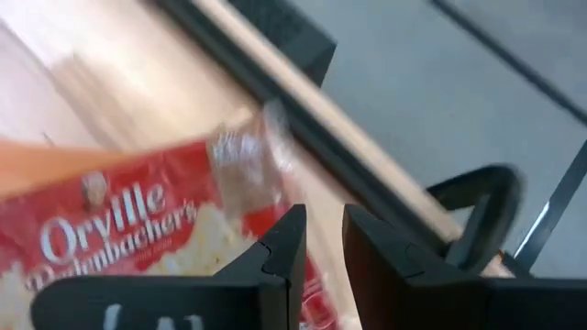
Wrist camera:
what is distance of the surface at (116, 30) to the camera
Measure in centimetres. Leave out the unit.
25.3
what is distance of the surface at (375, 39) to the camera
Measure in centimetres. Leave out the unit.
119.3
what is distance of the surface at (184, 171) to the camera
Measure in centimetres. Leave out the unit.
12.0
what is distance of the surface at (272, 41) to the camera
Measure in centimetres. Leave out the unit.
54.1
